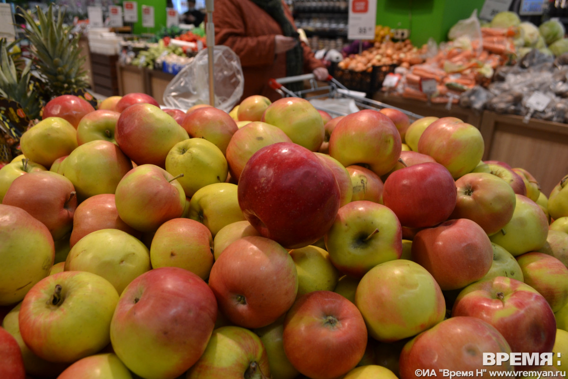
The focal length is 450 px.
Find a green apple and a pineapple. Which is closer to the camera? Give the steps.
Green apple: at (68, 315), depth ≈ 33.0 cm
Pineapple: at (55, 53), depth ≈ 79.8 cm
Compare the depths: 33.0 < 79.8
Closer to the camera: green apple
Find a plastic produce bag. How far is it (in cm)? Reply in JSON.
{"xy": [199, 81], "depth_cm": 90.8}
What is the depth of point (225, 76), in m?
0.892
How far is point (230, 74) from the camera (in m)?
0.889
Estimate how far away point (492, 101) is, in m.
0.952
